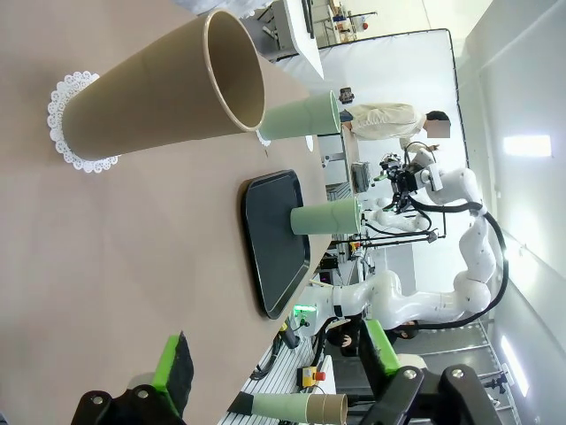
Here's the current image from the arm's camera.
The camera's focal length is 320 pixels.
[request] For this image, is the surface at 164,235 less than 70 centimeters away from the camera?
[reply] yes
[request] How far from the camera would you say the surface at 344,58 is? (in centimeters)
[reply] 330.5 centimeters
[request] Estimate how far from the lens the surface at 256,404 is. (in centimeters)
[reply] 75.1 centimeters
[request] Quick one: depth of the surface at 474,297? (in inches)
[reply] 36.7 inches
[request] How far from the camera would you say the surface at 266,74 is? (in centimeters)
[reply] 73.1 centimeters
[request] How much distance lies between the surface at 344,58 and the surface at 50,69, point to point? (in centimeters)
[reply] 365.8 centimeters
